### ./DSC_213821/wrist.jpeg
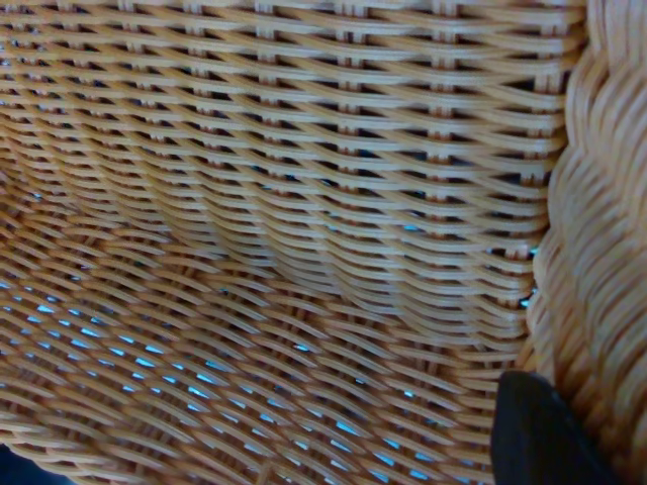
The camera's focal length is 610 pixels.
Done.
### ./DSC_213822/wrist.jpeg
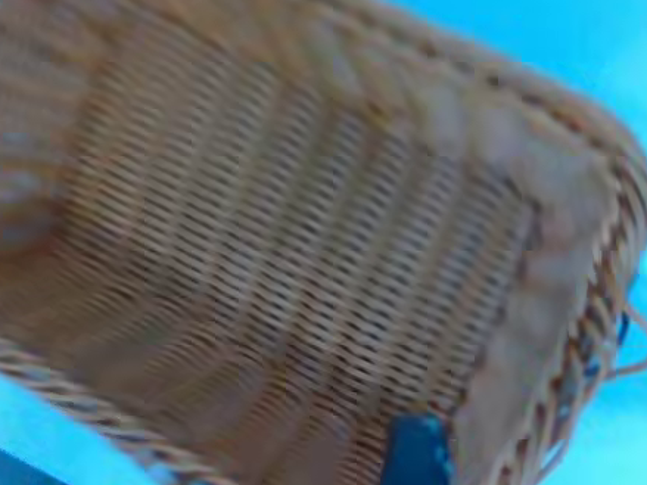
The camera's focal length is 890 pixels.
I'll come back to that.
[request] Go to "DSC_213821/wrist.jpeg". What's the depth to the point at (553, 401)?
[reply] ~101 mm.
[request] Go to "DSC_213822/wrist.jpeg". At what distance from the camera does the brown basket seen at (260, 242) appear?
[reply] ~443 mm.
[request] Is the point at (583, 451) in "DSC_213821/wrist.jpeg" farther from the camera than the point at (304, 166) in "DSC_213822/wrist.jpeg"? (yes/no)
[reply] No.
